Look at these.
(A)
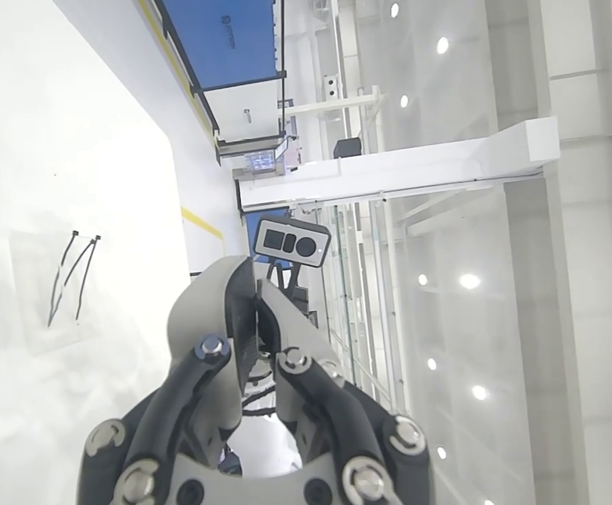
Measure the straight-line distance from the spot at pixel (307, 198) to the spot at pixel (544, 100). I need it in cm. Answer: 218cm
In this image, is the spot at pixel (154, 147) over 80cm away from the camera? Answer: no
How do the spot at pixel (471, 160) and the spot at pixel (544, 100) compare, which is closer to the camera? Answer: the spot at pixel (544, 100)
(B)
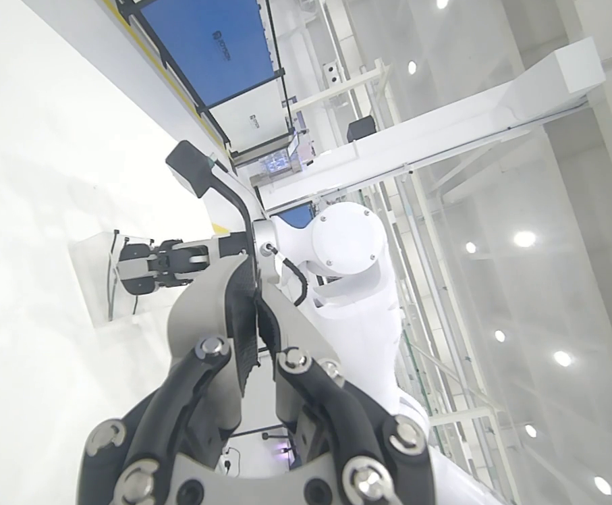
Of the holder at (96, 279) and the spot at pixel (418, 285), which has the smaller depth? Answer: the holder at (96, 279)
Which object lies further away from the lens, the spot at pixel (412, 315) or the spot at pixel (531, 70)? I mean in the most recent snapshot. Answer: the spot at pixel (412, 315)
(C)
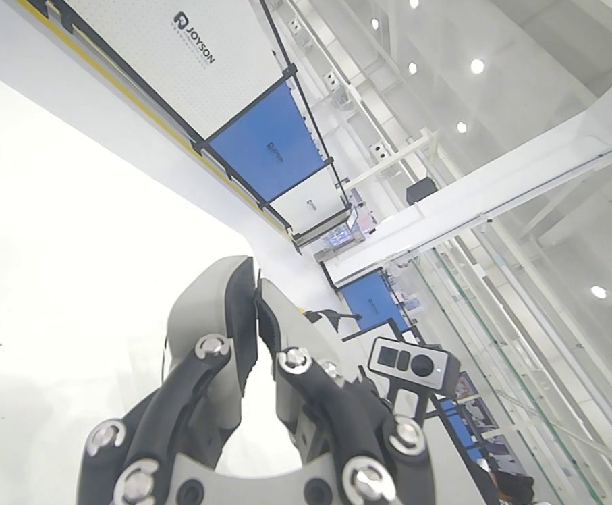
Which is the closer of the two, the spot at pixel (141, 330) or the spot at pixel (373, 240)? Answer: the spot at pixel (141, 330)
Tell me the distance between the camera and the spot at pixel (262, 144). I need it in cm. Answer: 264cm
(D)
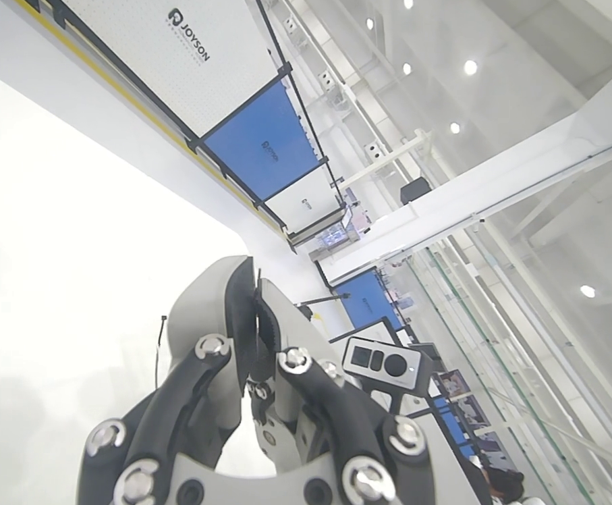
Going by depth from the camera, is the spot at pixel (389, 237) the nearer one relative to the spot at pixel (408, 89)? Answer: yes
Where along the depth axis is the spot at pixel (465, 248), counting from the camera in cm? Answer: 553cm
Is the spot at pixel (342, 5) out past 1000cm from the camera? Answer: no
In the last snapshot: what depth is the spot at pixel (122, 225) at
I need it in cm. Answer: 37cm
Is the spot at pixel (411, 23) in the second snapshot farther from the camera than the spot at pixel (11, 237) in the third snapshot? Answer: yes
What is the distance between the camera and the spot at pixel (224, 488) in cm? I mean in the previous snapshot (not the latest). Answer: 6cm
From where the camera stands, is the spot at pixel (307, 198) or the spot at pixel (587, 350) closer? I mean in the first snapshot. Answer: the spot at pixel (587, 350)
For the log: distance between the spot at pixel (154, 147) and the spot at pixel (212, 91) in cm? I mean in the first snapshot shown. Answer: 269cm
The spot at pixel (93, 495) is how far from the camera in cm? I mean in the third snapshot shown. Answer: 5cm
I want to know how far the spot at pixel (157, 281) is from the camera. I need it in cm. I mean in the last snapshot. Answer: 38cm
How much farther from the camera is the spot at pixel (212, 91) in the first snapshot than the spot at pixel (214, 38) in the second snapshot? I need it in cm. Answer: 57cm
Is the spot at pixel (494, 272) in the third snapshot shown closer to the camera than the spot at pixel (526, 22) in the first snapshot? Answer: no
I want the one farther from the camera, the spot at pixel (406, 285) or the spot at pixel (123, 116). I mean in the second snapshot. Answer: the spot at pixel (406, 285)
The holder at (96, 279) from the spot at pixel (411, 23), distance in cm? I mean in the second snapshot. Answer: 552cm
